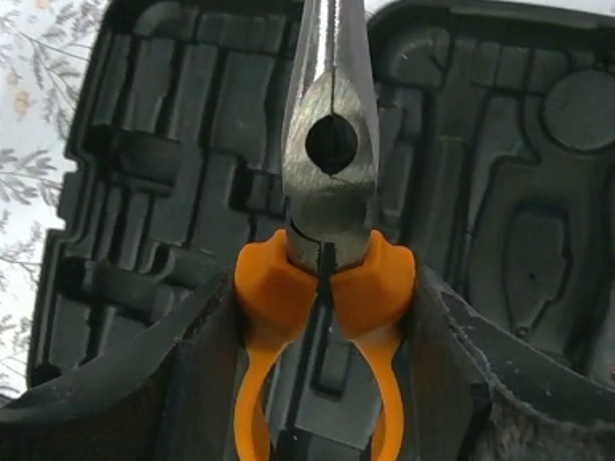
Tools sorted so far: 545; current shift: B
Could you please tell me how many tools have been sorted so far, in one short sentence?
So far, 545 tools have been sorted.
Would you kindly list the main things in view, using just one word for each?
Pliers, case, cloth
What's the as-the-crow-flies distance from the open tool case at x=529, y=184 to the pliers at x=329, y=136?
18.9 centimeters.
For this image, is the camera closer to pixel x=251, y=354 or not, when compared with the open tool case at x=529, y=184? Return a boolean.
True
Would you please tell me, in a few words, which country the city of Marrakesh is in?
It is in Morocco.
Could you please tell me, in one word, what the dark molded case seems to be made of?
Plastic
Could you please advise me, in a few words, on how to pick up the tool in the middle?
Grip it by the handles.
